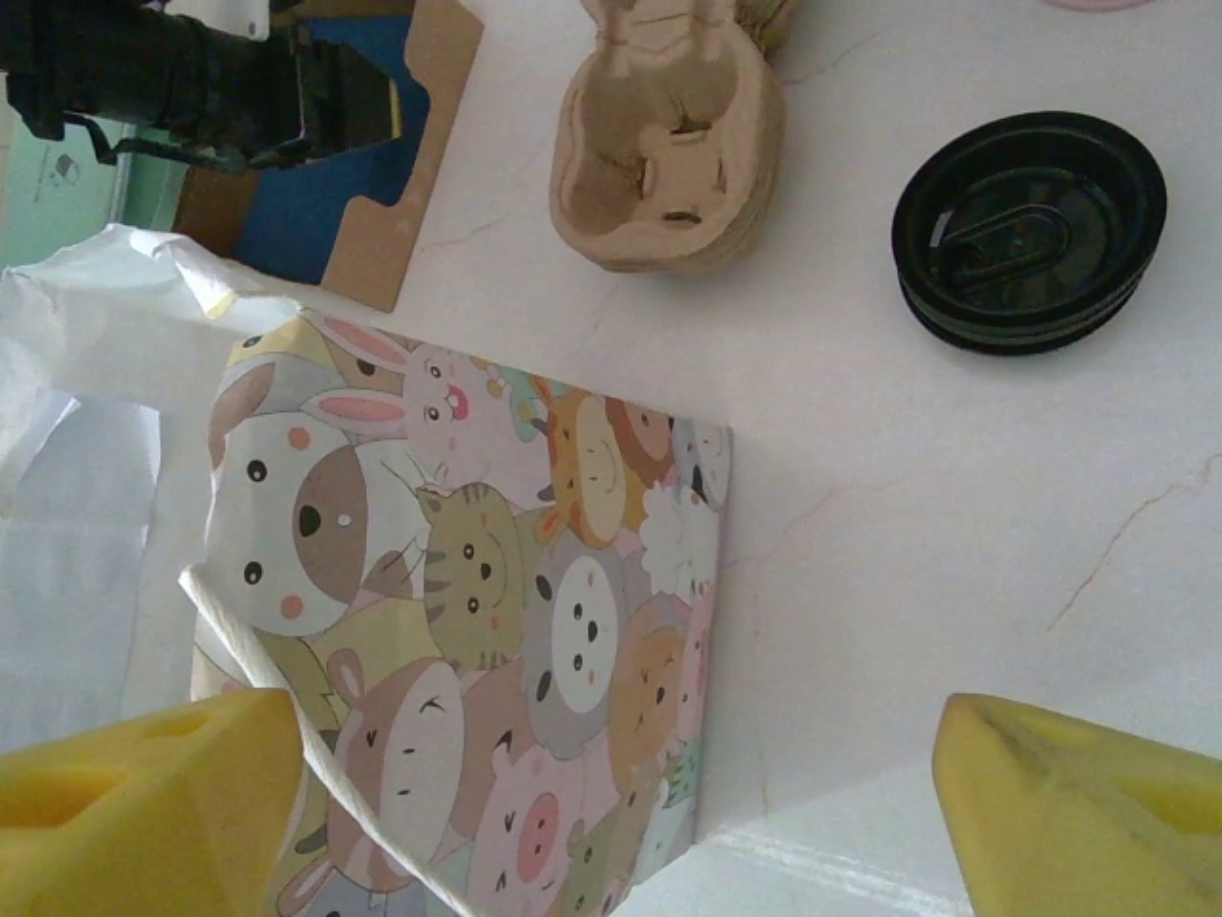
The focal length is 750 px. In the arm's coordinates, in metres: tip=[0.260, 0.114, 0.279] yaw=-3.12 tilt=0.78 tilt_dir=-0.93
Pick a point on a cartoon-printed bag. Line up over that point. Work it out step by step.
Cartoon-printed bag: at (464, 545)
Going straight down, the gripper lands at: (927, 615)
Offset right in the picture ≈ -0.089 m
Offset up in the picture ≈ 0.026 m
Picture right, in the arm's axes = (cos(yaw), sin(yaw)) = (cos(-3.12), sin(-3.12)) = (-1.000, -0.022)
Picture up, in the arm's axes = (-sin(yaw), cos(yaw)) = (0.022, -1.000)
Move = offset right · picture right + offset up · picture up = -0.089 · (-1.000, -0.022) + 0.026 · (0.022, -1.000) = (0.090, -0.024) m
New position = tip + move = (0.260, 0.114) + (0.090, -0.024) = (0.350, 0.090) m
Distance to move = √(0.090² + (-0.024)²) = 0.093 m
Lined up before moving (within 0.02 m)? 0.093 ≥ 0.02, so no
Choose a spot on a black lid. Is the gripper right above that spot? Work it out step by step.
Black lid: at (1028, 228)
Going straight down, the gripper lands at: (927, 615)
Offset right in the picture ≈ 0.049 m
Offset up in the picture ≈ 0.152 m
Picture right, in the arm's axes = (cos(yaw), sin(yaw)) = (cos(-3.12), sin(-3.12)) = (-1.000, -0.022)
Picture up, in the arm's axes = (-sin(yaw), cos(yaw)) = (0.022, -1.000)
Move = offset right · picture right + offset up · picture up = 0.049 · (-1.000, -0.022) + 0.152 · (0.022, -1.000) = (-0.046, -0.153) m
New position = tip + move = (0.260, 0.114) + (-0.046, -0.153) = (0.214, -0.039) m
Distance to move = √((-0.046)² + (-0.153)²) = 0.160 m
Lined up (within 0.02 m)? 0.160 ≥ 0.02, so no
